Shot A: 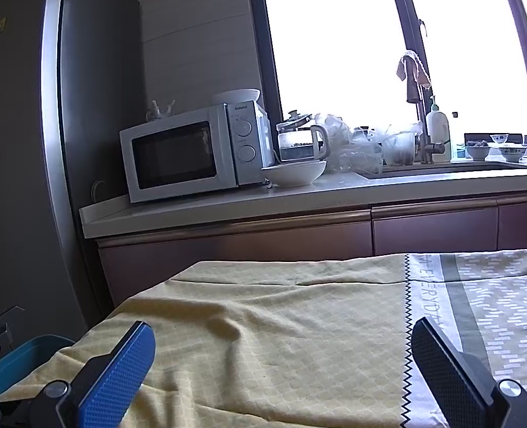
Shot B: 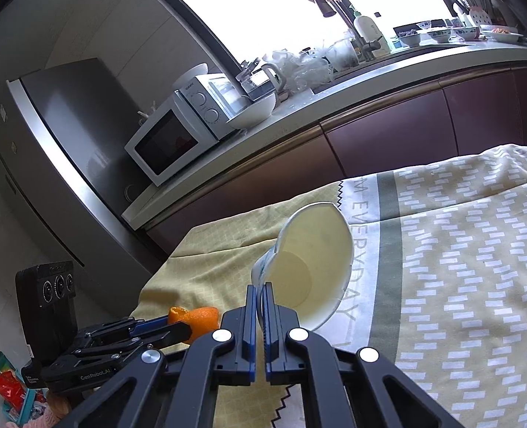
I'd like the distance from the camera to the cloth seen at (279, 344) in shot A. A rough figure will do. 11 in
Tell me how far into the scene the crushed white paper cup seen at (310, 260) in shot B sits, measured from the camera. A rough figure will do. 6 in
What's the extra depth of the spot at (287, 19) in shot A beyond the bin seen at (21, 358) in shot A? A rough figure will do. 34 in
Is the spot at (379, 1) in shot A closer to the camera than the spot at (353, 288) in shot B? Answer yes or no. no
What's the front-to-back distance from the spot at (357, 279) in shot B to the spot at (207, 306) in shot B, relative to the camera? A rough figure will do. 3 in
